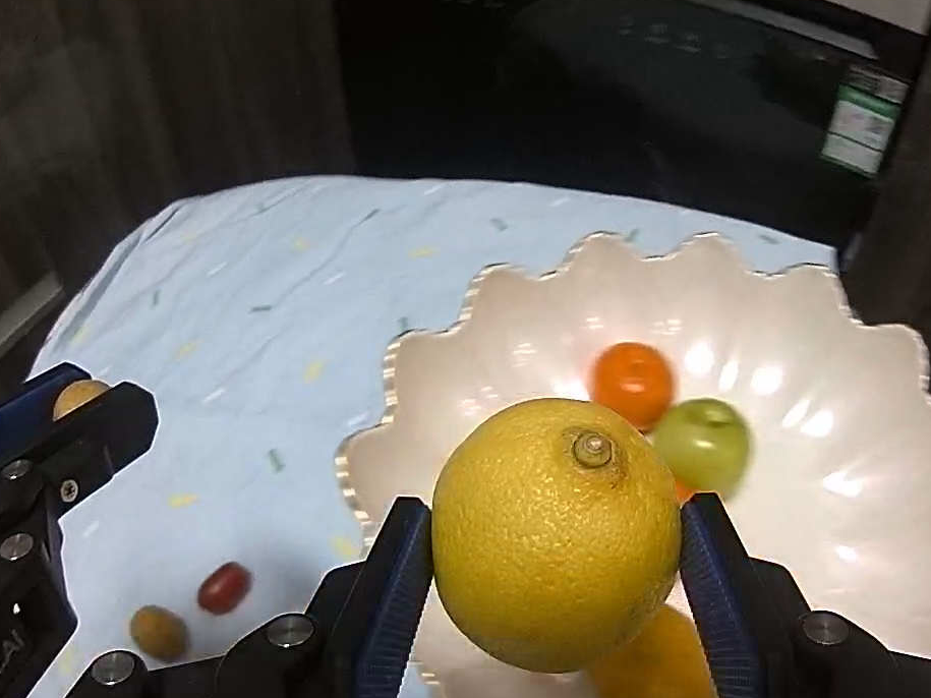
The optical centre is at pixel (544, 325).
Give the position of the large yellow citrus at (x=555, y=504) in the camera frame (x right, y down, z forward), in inches.
(0.0, 1.0, 3.9)
